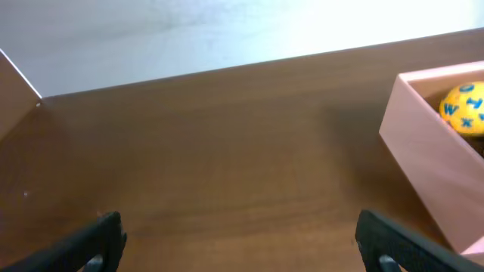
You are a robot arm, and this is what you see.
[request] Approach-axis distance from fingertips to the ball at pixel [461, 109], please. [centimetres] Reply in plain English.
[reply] Depth-wise, along the approach, the ball at pixel [461, 109] lies in front of the fingers by 20.3 centimetres.
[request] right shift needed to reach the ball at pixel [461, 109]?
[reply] yes
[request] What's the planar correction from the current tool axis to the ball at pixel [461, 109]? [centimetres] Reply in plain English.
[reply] In gripper coordinates, pointing the fingers straight at the ball at pixel [461, 109] calls for a shift of 25.9 centimetres right and 2.5 centimetres down.
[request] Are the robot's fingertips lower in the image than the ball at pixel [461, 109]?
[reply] Yes.
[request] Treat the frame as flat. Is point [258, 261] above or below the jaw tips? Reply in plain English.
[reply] In the frame, point [258, 261] is below the jaw tips.
